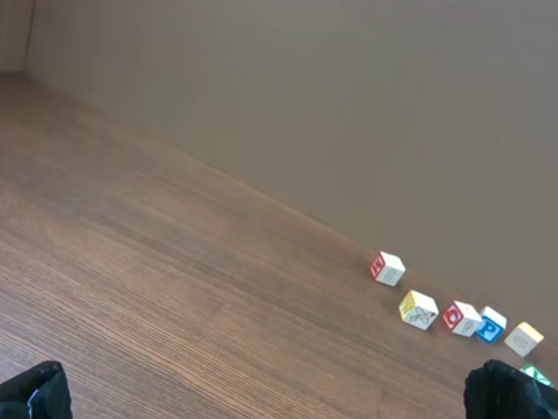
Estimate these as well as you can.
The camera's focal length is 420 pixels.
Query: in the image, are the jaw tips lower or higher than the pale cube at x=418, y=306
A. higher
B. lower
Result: B
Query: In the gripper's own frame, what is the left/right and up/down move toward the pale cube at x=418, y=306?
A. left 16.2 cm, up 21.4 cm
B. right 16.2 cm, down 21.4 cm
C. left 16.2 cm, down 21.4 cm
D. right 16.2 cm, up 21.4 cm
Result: B
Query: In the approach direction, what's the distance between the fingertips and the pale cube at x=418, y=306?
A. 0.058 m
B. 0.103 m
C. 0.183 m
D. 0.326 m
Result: D
